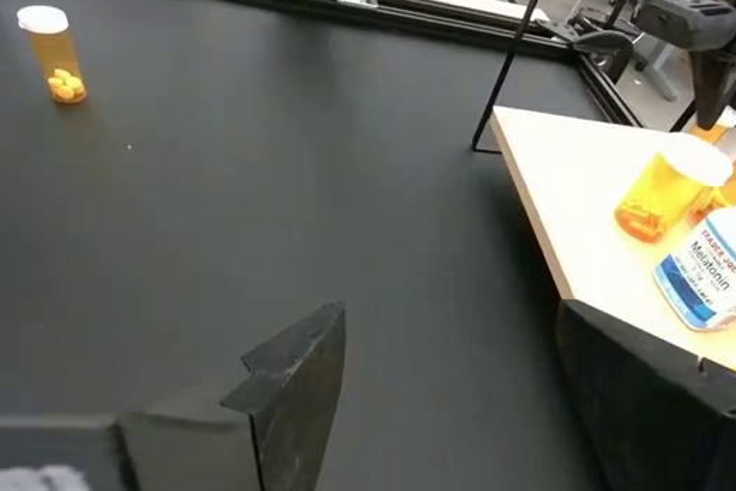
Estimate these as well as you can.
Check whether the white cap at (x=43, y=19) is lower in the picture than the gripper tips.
no
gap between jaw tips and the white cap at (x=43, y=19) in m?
0.365 m
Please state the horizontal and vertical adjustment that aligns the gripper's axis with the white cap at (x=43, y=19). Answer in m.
left: 0.258 m, up: 0.088 m
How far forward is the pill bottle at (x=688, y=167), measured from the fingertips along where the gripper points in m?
0.189 m
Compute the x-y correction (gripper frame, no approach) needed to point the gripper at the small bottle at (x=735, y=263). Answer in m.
right: 0.166 m, down: 0.042 m
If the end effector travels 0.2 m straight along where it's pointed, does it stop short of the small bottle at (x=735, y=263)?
no
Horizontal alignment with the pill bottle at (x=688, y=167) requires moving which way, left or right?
right
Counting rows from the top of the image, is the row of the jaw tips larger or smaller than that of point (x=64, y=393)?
smaller
